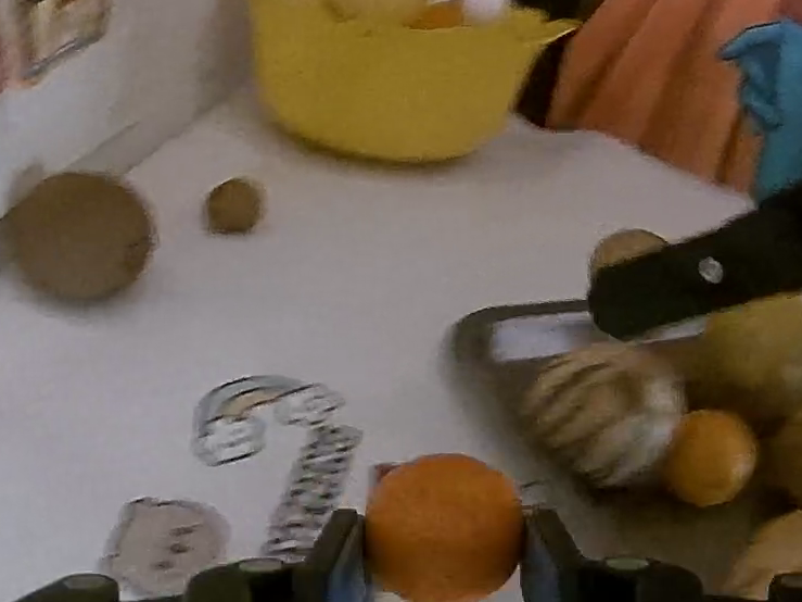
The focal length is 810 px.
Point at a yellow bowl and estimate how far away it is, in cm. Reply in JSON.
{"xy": [359, 90], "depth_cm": 43.8}
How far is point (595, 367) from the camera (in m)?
0.264
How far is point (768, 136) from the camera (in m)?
0.812
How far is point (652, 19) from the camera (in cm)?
76.8
